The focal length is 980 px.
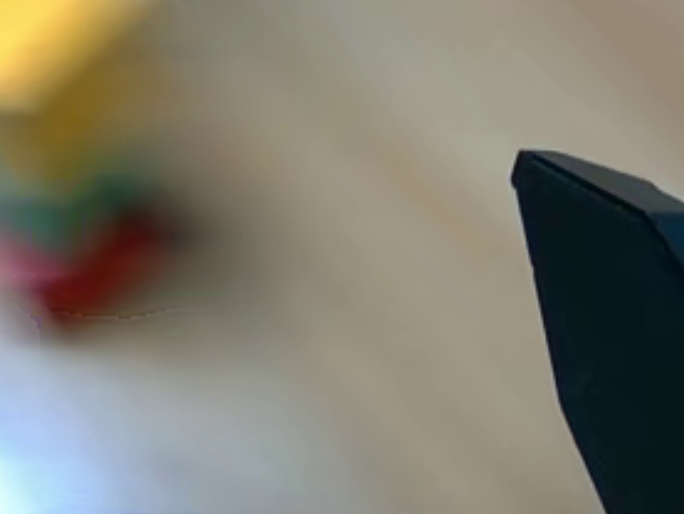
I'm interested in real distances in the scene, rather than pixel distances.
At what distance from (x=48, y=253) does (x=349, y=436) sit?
101 millimetres

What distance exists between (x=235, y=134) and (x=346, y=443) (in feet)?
0.33

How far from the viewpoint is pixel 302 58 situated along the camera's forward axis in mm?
319

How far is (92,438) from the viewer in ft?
0.85

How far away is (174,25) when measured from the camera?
32.4 cm

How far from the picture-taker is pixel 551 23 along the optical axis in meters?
0.33

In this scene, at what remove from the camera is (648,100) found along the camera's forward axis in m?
0.31

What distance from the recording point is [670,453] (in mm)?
100

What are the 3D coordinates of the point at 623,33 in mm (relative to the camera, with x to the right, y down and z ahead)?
(89, -72, 325)

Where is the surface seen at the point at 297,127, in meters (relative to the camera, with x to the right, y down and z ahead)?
(-0.014, -0.041, 0.306)

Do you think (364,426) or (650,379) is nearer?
(650,379)

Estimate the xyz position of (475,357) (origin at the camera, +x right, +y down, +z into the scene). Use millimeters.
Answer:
(34, 26, 274)

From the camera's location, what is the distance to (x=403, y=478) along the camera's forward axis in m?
0.26

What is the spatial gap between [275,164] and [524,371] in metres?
0.09

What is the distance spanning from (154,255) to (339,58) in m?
0.09

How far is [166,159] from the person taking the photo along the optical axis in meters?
0.30

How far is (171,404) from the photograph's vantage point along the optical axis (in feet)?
0.87

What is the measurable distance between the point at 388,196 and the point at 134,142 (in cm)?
8.0

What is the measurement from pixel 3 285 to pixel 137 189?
0.05 m

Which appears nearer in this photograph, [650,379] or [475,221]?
[650,379]
